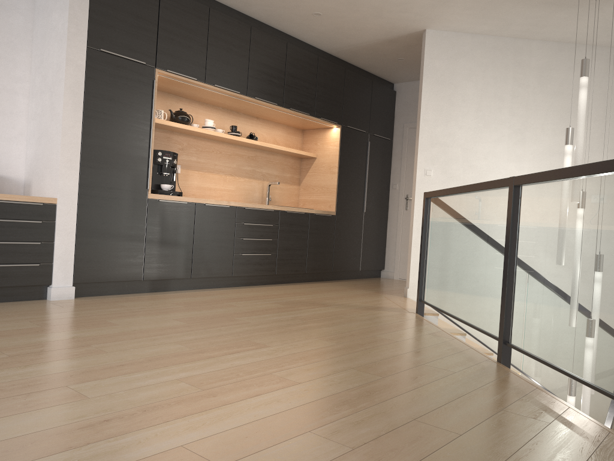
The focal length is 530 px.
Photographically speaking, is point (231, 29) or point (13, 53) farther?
point (231, 29)

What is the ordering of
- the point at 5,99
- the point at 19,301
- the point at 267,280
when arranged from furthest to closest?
1. the point at 267,280
2. the point at 5,99
3. the point at 19,301

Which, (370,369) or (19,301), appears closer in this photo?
(370,369)

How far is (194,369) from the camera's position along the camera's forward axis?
7.77 ft

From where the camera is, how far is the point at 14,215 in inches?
144

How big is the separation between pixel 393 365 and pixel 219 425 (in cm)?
116

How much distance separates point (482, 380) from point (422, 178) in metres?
3.13

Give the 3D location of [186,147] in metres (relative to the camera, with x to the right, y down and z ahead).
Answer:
(-1.24, -0.85, 5.45)

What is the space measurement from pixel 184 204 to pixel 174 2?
173 cm

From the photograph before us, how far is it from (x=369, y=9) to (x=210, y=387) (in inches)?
158

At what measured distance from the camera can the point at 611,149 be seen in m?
5.51

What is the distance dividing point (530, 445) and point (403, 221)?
5576mm

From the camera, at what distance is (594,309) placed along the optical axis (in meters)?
2.12

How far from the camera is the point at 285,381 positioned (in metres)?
2.28

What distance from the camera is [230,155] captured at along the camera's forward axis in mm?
5909

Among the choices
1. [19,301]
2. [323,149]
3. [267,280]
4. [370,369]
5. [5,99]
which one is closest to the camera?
[370,369]

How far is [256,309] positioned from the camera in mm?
4078

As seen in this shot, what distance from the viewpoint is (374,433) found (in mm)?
1766

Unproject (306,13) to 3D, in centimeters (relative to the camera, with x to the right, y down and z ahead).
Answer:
(0, -209, 512)

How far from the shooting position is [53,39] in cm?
401

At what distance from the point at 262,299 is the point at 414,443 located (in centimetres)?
302

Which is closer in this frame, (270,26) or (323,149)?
(270,26)

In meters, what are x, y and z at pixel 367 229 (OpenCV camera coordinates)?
(0.79, -0.01, 7.01)
